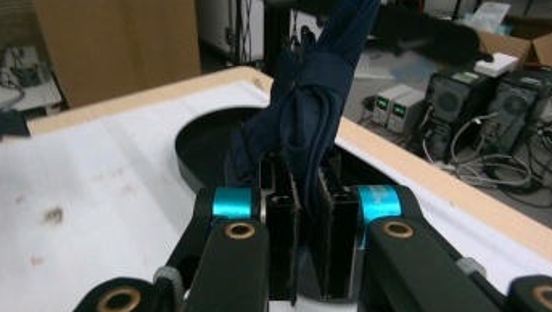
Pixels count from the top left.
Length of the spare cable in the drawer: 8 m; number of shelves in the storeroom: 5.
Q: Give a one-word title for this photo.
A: Grasping
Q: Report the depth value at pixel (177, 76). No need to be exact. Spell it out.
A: One hundred eighty-six centimetres.
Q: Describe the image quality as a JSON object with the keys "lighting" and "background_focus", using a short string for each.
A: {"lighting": "indoor, moderate", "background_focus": "slightly soft"}
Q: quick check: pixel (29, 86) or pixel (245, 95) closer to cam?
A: Pixel (245, 95).
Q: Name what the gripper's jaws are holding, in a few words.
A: Dark navy blue fabric
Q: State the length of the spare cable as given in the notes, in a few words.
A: 8 m
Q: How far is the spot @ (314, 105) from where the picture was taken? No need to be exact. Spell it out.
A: Nine centimetres.
